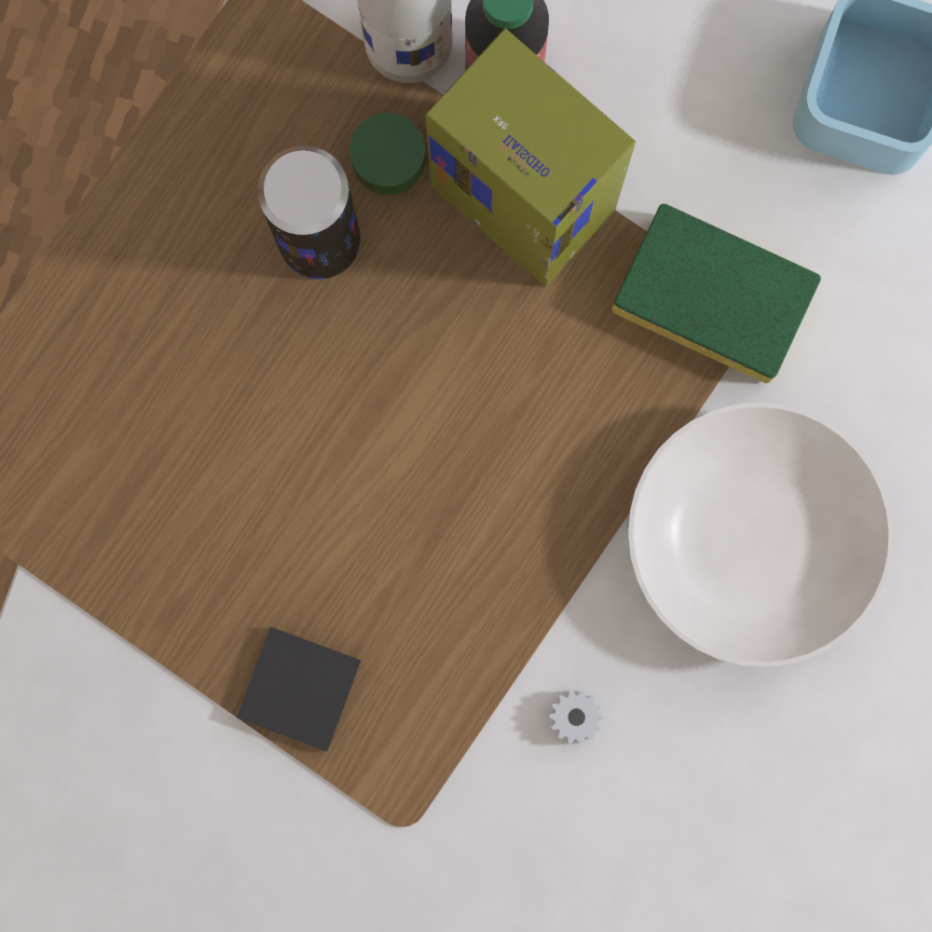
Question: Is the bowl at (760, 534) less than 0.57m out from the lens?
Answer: no

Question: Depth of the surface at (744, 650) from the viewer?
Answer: 1.24m

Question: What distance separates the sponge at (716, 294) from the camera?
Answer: 1.26m

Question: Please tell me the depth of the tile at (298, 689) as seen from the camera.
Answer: 1.25m

